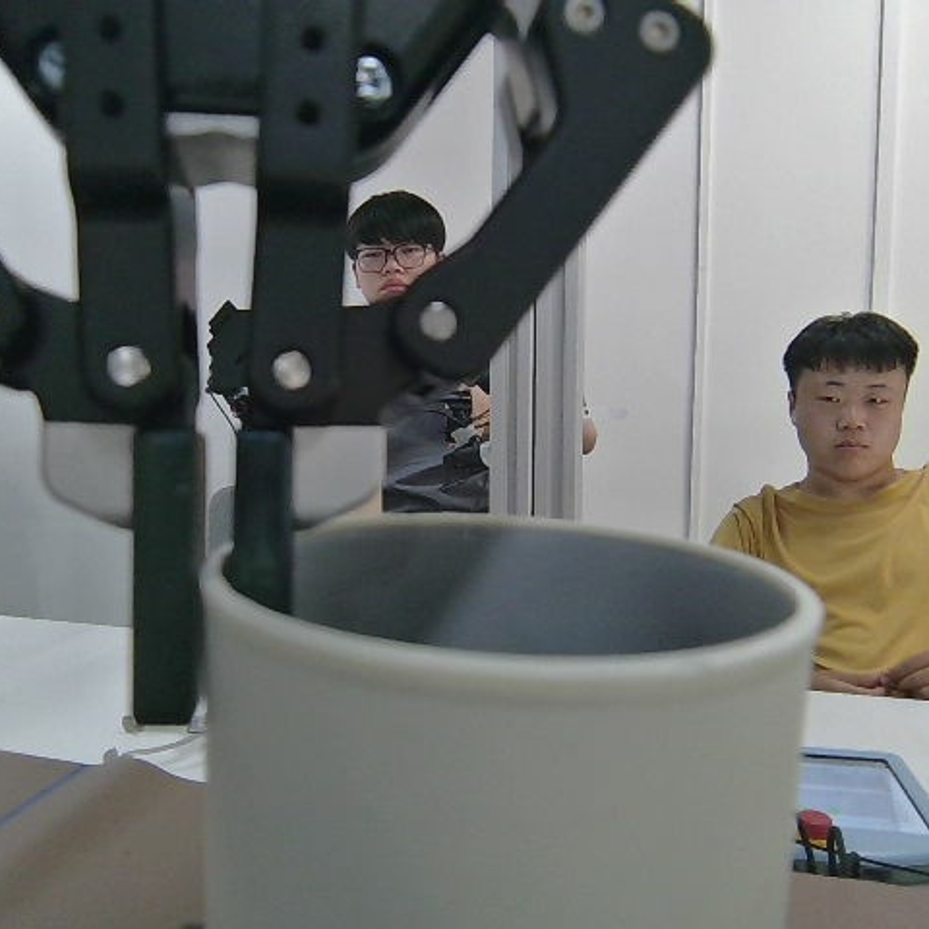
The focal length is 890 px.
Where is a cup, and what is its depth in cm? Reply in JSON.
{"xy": [529, 724], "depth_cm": 9.0}
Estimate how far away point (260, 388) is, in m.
0.12
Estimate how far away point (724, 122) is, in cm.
234.1
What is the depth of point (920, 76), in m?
2.21
